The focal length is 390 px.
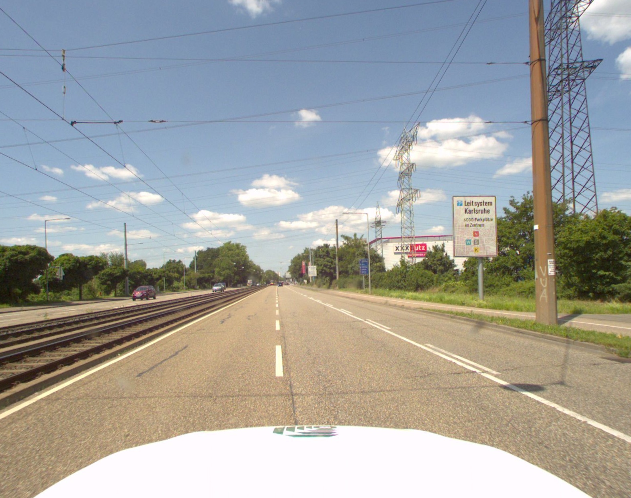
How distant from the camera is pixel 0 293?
3354 cm

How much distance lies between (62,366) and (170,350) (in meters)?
2.15

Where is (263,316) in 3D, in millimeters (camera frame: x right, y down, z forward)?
(-2340, 3007, 17145)

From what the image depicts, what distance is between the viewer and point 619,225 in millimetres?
21684

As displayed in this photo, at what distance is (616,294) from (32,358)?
2710 centimetres

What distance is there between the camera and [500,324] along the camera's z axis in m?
11.8

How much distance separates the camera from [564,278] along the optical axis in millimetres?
25138

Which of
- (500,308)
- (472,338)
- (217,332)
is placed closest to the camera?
(472,338)

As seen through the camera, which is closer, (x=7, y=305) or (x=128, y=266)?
(x=7, y=305)

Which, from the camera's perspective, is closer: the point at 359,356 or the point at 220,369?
the point at 220,369

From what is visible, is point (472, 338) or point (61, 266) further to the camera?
point (61, 266)

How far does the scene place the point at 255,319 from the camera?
15.7m

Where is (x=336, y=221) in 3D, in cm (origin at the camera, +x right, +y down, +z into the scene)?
(331, -434, 6542)

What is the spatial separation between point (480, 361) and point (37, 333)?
15.2 metres

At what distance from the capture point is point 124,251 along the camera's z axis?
198 ft

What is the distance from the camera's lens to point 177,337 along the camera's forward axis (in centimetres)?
1088

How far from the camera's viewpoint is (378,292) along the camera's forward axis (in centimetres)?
3791

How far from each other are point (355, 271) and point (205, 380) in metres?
44.8

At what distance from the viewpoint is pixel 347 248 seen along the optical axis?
62885mm

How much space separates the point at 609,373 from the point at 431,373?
2709 mm

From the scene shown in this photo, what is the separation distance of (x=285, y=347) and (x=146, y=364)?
304 cm

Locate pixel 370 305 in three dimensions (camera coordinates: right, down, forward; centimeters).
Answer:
(337, 349, 2421)

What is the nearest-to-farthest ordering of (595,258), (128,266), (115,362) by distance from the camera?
(115,362)
(595,258)
(128,266)
